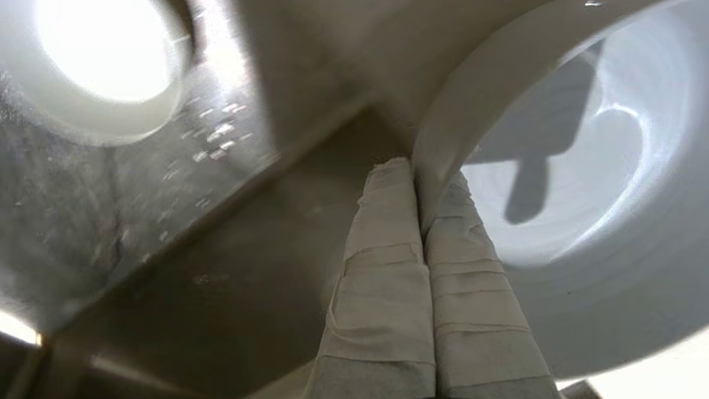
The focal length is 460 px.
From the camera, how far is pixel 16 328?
0.51m

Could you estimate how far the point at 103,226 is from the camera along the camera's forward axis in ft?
1.42

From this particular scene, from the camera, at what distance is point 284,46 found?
343 millimetres

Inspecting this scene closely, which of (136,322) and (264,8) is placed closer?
(264,8)

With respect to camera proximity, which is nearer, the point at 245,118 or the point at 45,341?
the point at 245,118

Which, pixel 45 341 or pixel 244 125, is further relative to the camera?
pixel 45 341

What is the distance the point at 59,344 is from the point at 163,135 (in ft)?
0.98

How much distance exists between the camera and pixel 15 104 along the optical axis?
0.36 metres

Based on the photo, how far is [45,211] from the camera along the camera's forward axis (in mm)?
421

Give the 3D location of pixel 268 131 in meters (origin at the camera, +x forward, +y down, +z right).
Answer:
(0.380, -0.055, -0.070)

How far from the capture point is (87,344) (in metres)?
0.50

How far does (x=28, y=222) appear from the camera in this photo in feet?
1.40

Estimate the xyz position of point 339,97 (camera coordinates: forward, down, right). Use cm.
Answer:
(36.6, -8.0, -1.1)

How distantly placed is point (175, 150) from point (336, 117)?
137mm

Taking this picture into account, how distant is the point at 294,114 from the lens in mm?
372

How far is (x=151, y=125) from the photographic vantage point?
1.203 ft

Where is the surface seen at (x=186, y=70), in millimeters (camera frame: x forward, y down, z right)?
(352, -97, -126)

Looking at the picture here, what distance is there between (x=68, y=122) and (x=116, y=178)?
5.8 centimetres

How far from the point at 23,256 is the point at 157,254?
127 mm

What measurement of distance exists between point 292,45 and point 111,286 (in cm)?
31.2

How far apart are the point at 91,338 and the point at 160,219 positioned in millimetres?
182
